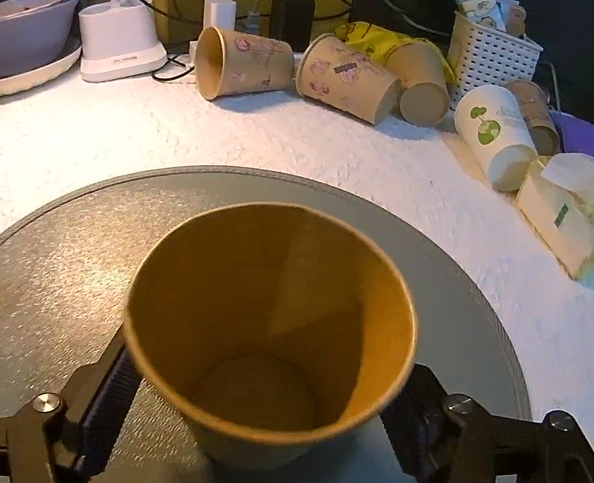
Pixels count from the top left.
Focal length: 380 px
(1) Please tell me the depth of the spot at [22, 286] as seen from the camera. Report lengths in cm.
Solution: approx. 15.5 centimetres
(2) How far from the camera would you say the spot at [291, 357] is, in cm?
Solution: approx. 14.3 centimetres
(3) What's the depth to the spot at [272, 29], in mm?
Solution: approx. 386 millimetres
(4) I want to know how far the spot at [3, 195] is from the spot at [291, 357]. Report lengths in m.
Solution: approx. 0.219 metres
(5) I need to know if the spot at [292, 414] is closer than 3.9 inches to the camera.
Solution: no
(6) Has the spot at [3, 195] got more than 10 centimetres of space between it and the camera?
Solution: yes
